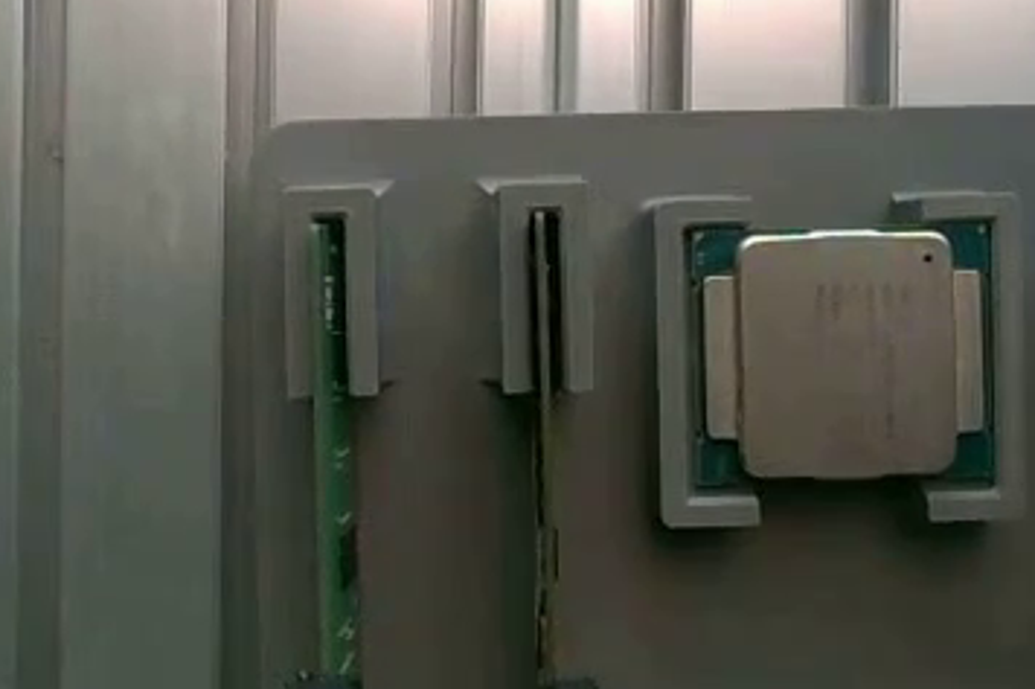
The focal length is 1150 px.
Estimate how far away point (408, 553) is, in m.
0.21
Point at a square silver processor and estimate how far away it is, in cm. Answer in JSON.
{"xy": [844, 309], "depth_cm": 19.9}
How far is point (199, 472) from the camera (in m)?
0.22
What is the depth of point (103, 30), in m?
0.22
